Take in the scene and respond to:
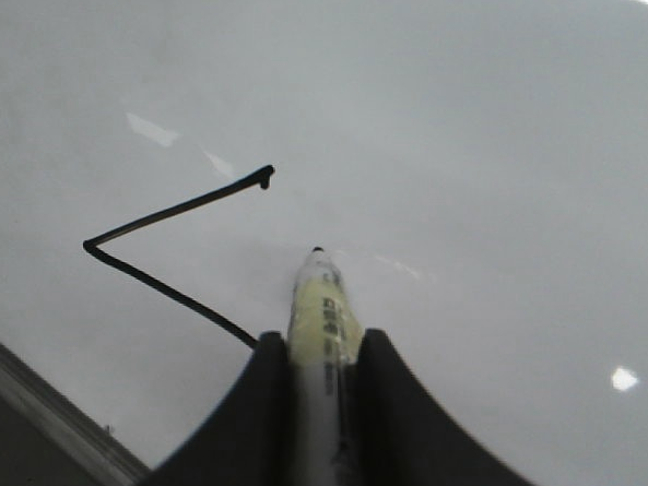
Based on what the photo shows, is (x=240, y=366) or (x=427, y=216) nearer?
(x=427, y=216)

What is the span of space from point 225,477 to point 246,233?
143 millimetres

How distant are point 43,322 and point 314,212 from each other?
0.137 m

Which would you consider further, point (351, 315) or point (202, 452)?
point (351, 315)

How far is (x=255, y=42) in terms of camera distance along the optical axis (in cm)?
19.9

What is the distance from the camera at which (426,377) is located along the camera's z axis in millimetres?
185

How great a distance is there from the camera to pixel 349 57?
0.617ft

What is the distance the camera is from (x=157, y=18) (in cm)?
21.2

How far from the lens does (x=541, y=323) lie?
17.2 centimetres

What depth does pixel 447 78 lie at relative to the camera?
0.177 m

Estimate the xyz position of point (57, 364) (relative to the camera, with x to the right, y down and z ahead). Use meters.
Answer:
(-0.117, 0.053, 0.239)

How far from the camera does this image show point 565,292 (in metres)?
0.170

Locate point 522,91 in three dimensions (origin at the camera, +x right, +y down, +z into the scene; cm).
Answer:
(6.4, -4.9, 17.0)

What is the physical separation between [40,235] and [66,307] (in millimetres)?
34

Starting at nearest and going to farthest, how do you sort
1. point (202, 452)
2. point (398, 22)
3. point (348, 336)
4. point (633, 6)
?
point (202, 452) → point (348, 336) → point (633, 6) → point (398, 22)

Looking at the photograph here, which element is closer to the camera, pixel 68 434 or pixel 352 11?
pixel 352 11

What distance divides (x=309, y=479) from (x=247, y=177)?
5.54 inches

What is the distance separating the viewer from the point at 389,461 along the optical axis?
0.073 metres

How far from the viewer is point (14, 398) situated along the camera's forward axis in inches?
9.56

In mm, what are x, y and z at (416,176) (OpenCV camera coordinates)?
(32, -23, 182)

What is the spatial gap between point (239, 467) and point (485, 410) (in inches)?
5.16

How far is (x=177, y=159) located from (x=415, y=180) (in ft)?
0.313

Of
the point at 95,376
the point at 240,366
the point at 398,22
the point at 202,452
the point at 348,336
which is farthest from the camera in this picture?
the point at 95,376
